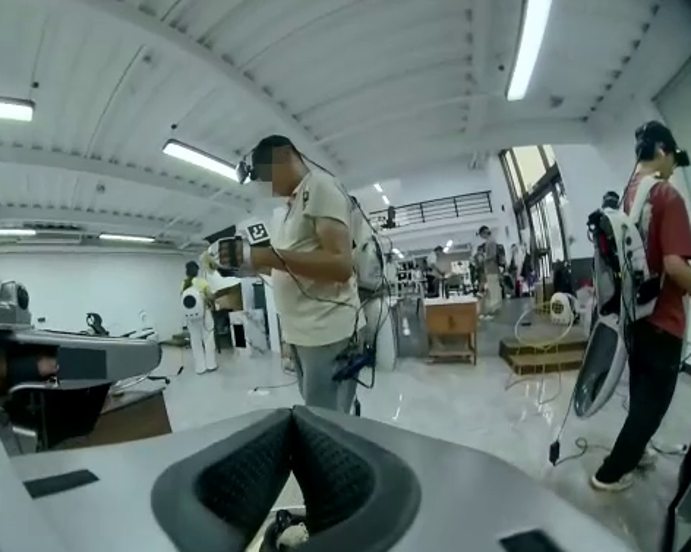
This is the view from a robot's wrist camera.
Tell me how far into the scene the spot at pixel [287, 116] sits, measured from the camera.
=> 1.94 m
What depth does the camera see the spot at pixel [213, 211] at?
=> 3.86 m
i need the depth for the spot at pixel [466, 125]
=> 2.48 m
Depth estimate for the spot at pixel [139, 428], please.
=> 0.42 m
